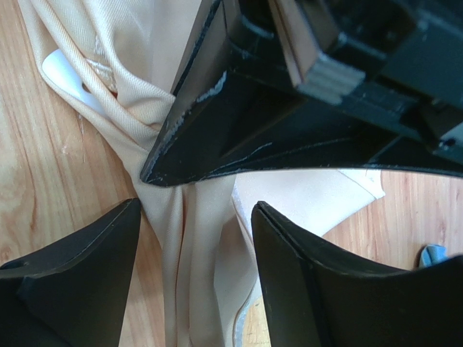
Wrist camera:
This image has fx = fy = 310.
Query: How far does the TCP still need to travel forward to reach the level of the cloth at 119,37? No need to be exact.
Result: Close to 4 centimetres.
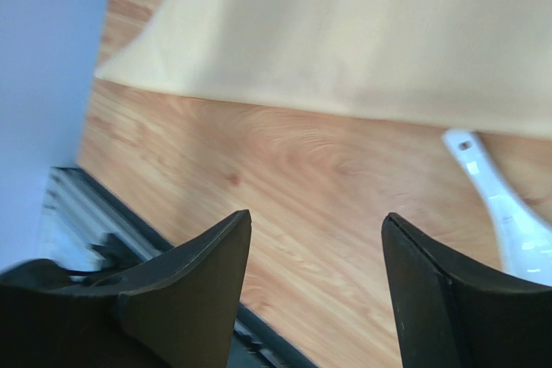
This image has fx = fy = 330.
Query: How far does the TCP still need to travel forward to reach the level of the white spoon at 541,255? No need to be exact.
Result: Close to 1 centimetre.
